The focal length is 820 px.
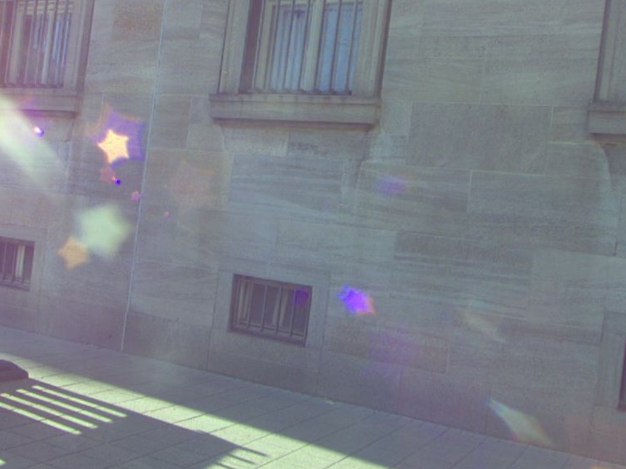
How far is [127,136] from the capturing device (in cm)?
833

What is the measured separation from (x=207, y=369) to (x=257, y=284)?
0.93 m

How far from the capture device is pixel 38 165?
346 inches

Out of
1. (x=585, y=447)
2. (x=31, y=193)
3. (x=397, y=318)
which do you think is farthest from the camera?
(x=31, y=193)

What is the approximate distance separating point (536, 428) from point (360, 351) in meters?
1.51

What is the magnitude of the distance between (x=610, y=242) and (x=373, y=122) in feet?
6.81

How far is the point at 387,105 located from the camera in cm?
726

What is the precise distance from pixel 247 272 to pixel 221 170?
100cm

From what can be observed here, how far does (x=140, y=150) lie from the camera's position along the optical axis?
8.25 m

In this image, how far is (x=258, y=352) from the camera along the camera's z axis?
7.57m

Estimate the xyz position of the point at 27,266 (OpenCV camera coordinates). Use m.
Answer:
(-3.24, 0.35, 8.91)

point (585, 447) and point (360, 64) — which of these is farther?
point (360, 64)

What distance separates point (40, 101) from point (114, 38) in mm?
1085

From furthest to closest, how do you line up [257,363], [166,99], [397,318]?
1. [166,99]
2. [257,363]
3. [397,318]

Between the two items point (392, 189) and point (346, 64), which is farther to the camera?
point (346, 64)

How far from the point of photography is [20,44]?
936 centimetres

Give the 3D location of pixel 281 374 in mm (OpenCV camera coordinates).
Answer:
(-313, 1229, 7480)

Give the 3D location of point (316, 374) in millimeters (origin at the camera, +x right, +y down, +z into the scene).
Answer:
(11, 1199, 7340)

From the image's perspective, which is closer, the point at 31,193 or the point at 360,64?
the point at 360,64

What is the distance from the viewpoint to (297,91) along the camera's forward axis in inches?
313

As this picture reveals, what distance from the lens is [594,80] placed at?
21.8 feet

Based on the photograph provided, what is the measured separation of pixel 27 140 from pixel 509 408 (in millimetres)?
5705

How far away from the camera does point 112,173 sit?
8.36 m
